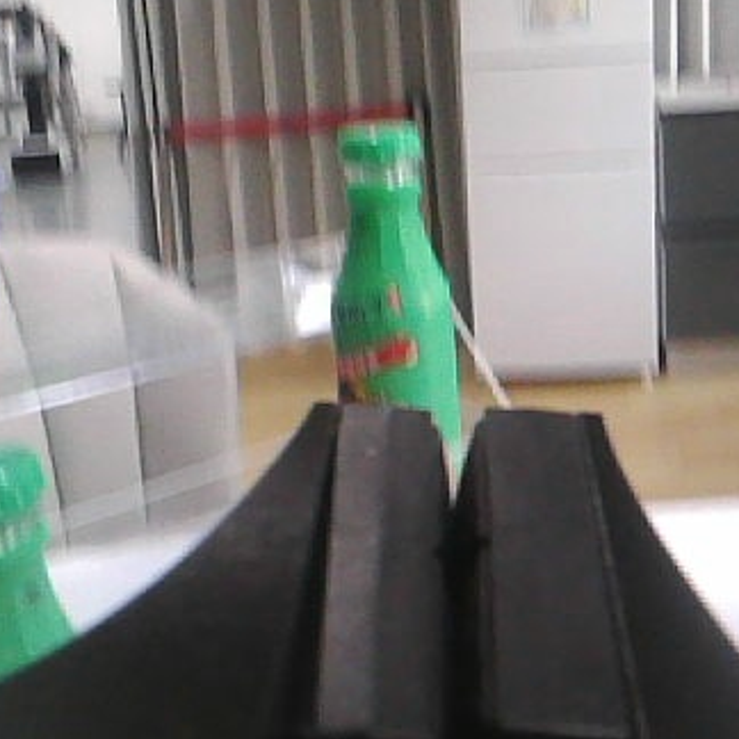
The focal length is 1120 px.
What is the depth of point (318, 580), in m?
0.085
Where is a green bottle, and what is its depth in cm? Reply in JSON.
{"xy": [393, 290], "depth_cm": 56.8}
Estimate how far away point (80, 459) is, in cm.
144.3
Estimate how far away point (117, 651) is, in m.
0.071
